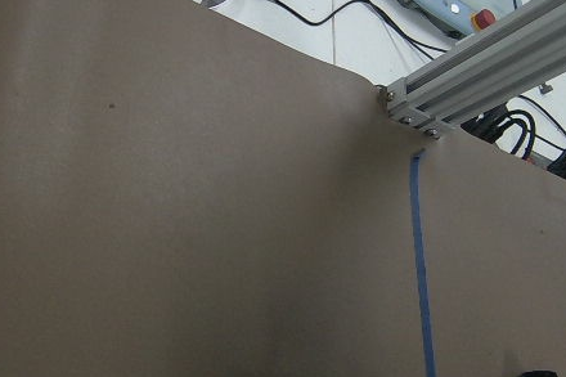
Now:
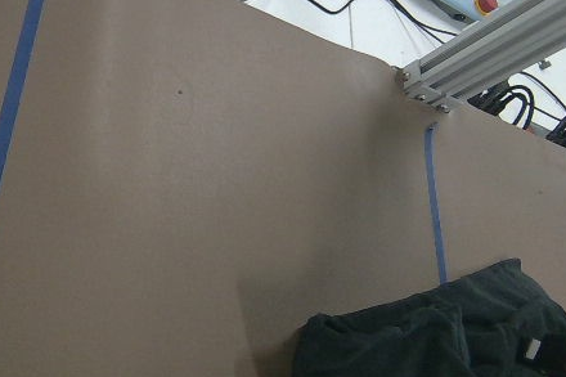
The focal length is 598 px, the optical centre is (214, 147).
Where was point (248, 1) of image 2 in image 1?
[216, 7]
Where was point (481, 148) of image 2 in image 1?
[475, 180]
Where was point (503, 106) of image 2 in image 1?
[501, 132]
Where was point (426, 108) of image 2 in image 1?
[413, 133]
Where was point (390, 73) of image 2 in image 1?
[373, 93]
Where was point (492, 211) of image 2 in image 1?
[485, 254]
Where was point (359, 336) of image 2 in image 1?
out of view
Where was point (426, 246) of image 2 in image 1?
[407, 296]
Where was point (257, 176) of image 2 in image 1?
[203, 210]
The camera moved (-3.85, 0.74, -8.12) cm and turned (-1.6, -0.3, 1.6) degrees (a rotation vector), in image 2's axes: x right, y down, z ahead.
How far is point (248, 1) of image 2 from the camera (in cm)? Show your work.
Match in image 1: (216, 7)
Lens distortion: small
Corrected for the turn = (216, 7) rotated by (1.6, 0.3, -1.6) degrees = (215, -11)
Shift in x = 215 - 248 = -33 px
Pixels from centre = 215 - 214 = 1 px
Depth = (focal length × move right - pixels from centre × move ahead) / shift = (598 × (-3.85) - 1 × (-8.12)) / (-33) = (-2302.3 - (-8.12)) / (-33) = -2294.18 / (-33) = 69.5 cm
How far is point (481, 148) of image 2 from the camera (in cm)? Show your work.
Match in image 1: (475, 180)
Lens distortion: small
Corrected for the turn = (475, 180) rotated by (1.6, 0.3, -1.6) degrees = (479, 156)
Shift in y = 156 - 148 = 8 px, too small to triangulate
Estimated depth ≈ 65.2 cm
